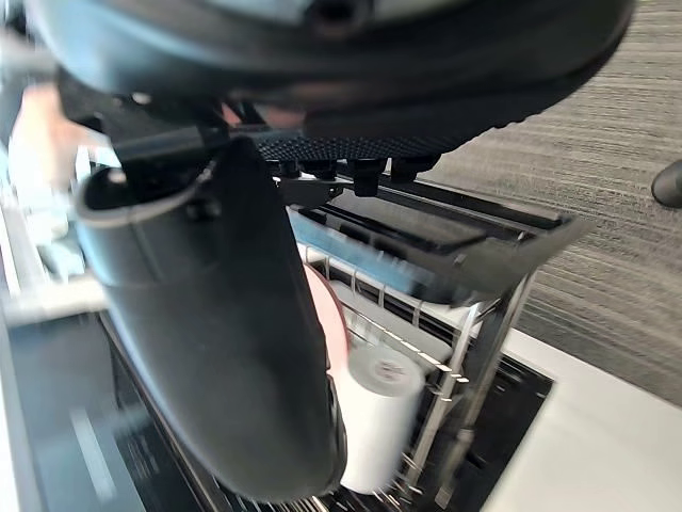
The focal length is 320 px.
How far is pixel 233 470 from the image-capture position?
0.070 m

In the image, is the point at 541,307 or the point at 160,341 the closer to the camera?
the point at 160,341

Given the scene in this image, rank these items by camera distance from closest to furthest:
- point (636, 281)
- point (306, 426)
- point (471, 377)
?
point (306, 426)
point (471, 377)
point (636, 281)

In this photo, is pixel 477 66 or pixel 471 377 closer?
pixel 477 66

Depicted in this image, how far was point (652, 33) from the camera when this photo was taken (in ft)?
1.592

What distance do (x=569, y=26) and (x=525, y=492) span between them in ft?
1.446

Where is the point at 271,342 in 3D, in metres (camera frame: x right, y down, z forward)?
(-0.014, 0.016, 0.061)

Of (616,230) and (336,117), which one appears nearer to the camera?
(336,117)

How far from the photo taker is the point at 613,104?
534 millimetres

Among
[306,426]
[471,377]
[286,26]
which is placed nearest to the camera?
[286,26]

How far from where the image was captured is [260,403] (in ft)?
0.211

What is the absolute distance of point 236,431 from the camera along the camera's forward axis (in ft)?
0.214

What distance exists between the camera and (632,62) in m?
0.510

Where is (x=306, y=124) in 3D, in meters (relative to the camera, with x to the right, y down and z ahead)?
(-0.007, -0.023, 0.055)

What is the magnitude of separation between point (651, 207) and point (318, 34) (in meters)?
0.686

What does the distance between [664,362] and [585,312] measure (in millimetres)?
132

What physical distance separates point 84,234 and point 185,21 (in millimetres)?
32

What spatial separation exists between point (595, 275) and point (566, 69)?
2.205 ft

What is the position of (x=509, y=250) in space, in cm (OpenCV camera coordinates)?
(6.7, -0.4, 13.0)

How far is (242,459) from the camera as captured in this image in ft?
0.226

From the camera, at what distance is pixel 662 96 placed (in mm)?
488

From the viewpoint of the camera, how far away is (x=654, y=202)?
507 mm
